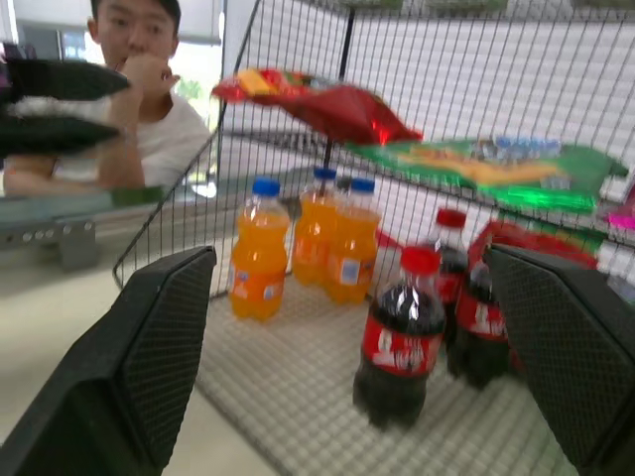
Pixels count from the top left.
closer: the orange bottles at <259, 249> or the spot at <442, 162>: spot at <442, 162>
the orange bottles at <259, 249> to the spot at <323, 183> straight line (mm): 144
the spot at <323, 183> distance from viewpoint (mm): 516
farther object (the spot at <50, 91> | the spot at <482, 288>): spot at <482, 288>
camera range to the spot at <289, 360> (mm): 370
measured depth of the spot at <286, 80> (mm): 377
depth reading for the spot at <348, 414> (mm): 313
Euclidean the spot at <348, 414>–the spot at <50, 91> (mm): 322
